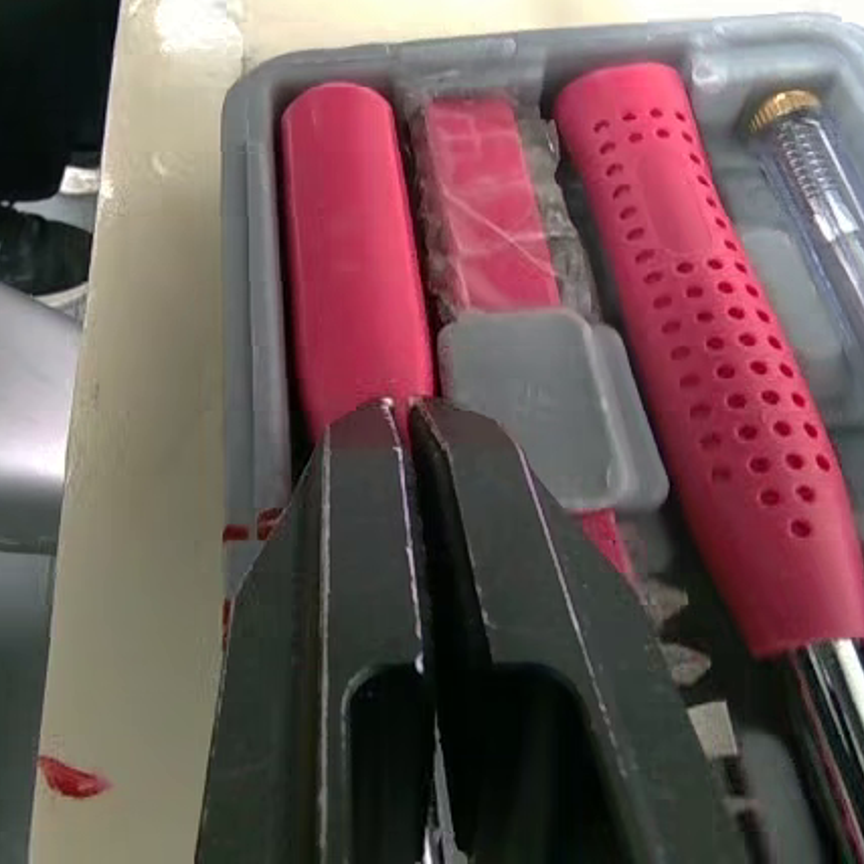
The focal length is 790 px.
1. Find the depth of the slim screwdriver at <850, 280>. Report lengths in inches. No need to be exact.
5 in.
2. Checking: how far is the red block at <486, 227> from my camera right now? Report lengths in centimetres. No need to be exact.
12 cm.
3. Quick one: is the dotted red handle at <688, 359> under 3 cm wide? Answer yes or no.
Yes.
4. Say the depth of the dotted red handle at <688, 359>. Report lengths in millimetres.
108 mm.
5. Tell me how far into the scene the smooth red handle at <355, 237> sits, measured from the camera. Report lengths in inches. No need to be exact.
4 in.
